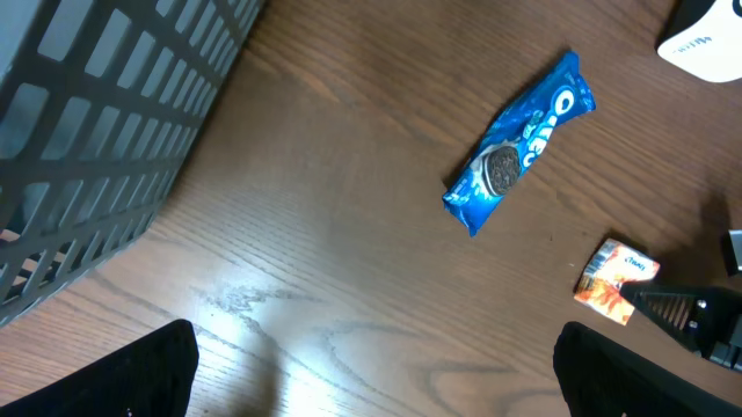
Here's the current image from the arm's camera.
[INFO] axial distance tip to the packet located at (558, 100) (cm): 27.6
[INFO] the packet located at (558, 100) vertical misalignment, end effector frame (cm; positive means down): -1.2
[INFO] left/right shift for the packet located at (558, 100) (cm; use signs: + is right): 16.7
